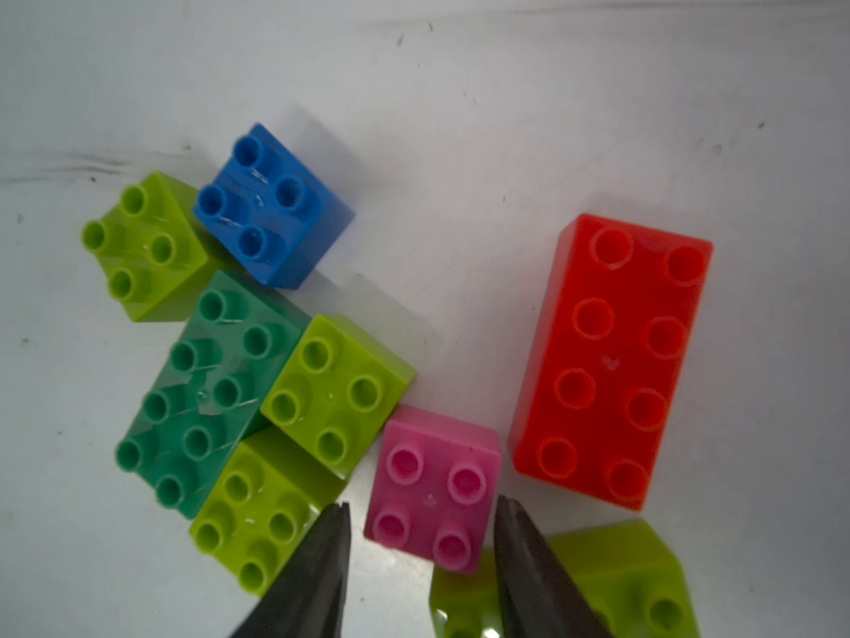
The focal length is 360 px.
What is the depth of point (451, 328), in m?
0.11
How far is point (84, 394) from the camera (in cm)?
13.2
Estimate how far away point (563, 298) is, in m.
0.09
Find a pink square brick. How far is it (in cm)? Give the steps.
Location: (439, 466)
Edge pixels: (376, 476), (492, 502)
Apparent size = √((492 - 376)² + (502 - 476)²) = 119 px
Physical size ≈ 3.1 cm
Distance from the camera = focal length · physical size / apparent size = 360 · 3.1 / 119 = 9.4 cm
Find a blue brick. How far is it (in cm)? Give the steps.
Location: (269, 209)
Edge pixels: (230, 252), (308, 171)
Apparent size = √((308 - 230)² + (252 - 171)²) = 112 px
Physical size ≈ 3.1 cm
Distance from the camera = focal length · physical size / apparent size = 360 · 3.1 / 112 = 10.0 cm
